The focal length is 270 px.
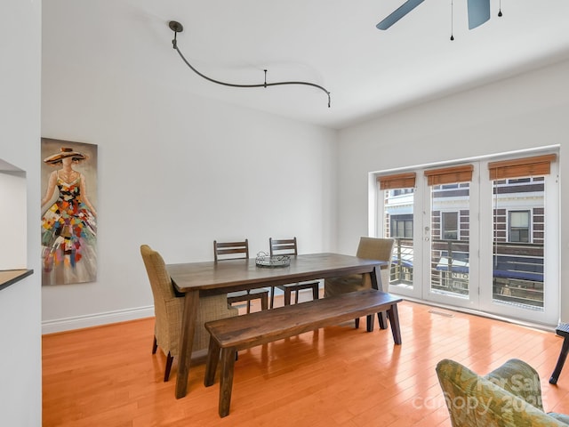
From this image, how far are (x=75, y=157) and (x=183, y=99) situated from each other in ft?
4.69

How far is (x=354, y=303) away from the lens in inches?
95.1

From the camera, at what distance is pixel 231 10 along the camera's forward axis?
81.8 inches

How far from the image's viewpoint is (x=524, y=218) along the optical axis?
3.13 m

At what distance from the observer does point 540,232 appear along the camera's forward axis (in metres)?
3.02

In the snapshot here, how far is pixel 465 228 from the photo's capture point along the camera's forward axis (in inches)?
140

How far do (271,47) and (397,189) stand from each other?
114 inches

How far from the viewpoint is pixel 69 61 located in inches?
111

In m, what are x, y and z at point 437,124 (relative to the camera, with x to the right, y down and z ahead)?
(2.12, -1.24, 3.69)

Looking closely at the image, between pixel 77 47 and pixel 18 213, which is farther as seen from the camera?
pixel 77 47

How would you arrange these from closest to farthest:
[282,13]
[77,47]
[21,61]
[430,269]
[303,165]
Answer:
[21,61], [282,13], [77,47], [430,269], [303,165]

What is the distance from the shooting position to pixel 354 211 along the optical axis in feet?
15.6

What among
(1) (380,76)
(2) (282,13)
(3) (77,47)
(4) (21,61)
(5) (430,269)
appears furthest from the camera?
(5) (430,269)

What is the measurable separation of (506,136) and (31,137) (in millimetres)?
4228

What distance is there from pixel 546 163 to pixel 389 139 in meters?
1.89

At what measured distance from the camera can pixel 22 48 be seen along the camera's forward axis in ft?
3.55

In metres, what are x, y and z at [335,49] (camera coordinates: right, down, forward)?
(0.49, -1.58, 2.57)

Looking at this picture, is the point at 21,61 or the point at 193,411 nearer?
the point at 21,61

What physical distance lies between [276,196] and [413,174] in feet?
7.04

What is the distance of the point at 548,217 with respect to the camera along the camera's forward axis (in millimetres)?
2979

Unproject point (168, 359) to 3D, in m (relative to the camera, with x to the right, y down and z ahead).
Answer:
(-0.86, 1.08, 1.98)

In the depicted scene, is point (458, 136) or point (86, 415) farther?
point (458, 136)

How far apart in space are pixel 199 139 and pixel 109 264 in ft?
6.21
